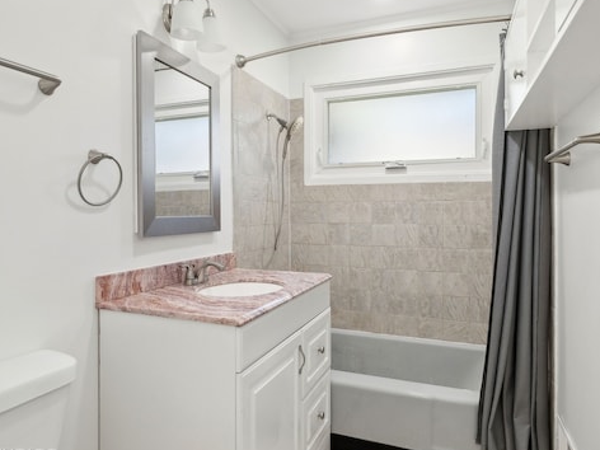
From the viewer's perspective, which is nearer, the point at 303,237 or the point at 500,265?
the point at 500,265

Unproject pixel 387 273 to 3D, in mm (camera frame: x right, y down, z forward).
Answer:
(581, 325, 2849)

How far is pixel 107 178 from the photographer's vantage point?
146 cm

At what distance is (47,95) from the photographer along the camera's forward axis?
1231 millimetres

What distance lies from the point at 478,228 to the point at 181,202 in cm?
183

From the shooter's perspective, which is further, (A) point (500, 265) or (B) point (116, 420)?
(A) point (500, 265)

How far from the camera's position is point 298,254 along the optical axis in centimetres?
305

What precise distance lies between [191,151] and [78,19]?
0.72 meters

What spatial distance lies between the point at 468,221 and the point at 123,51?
2.16m

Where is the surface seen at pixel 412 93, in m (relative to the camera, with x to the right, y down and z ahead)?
(0.76, -0.89, 2.84)

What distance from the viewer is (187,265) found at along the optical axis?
189 centimetres

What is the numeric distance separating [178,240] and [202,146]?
1.57ft

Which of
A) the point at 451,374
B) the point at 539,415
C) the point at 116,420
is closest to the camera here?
the point at 116,420

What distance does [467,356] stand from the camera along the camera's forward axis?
8.63 feet

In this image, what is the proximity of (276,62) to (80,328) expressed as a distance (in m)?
2.15

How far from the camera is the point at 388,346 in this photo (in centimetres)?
280

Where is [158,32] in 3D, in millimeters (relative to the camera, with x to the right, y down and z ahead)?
(-593, -805, 1700)

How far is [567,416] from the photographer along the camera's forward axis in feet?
5.52

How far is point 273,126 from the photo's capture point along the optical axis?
2803 millimetres

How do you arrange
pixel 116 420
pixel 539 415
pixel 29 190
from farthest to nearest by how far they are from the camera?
1. pixel 539 415
2. pixel 116 420
3. pixel 29 190

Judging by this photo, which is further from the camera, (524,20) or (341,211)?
(341,211)

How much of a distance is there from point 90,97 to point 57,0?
299 mm

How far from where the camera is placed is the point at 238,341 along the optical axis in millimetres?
1273
